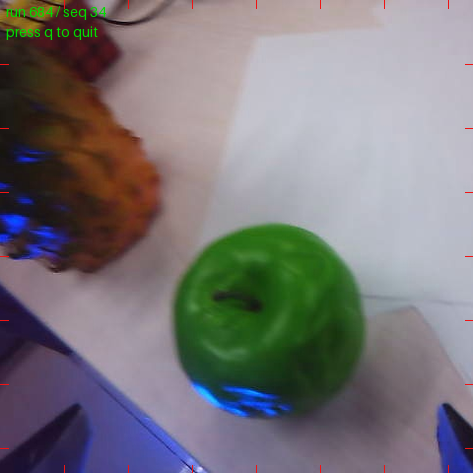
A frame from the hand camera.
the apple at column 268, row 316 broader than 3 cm Yes.
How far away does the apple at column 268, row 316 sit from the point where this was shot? About 16.5 cm.
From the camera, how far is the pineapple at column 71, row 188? About 21.5 cm.
